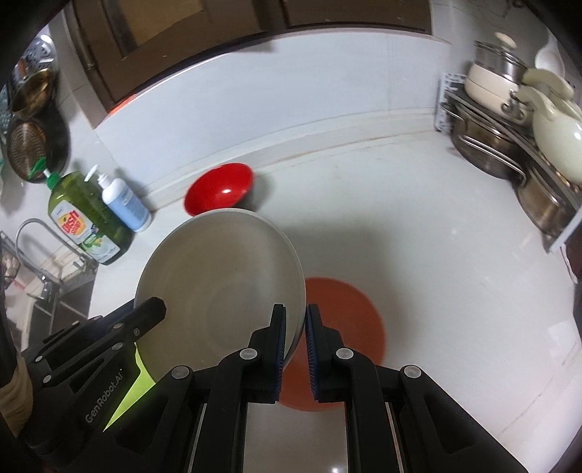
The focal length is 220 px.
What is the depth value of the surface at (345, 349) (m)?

0.078 m

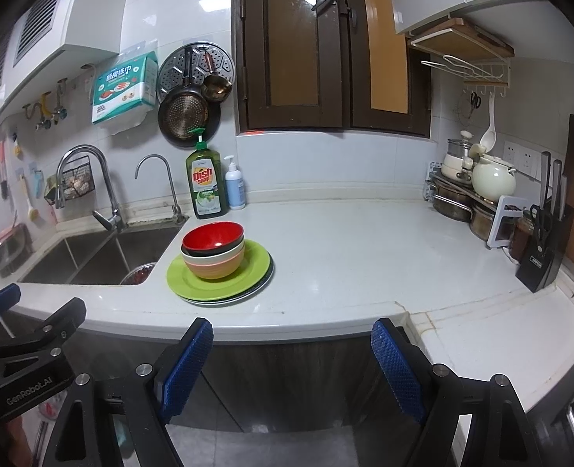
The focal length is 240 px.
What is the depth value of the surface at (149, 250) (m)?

0.786 m

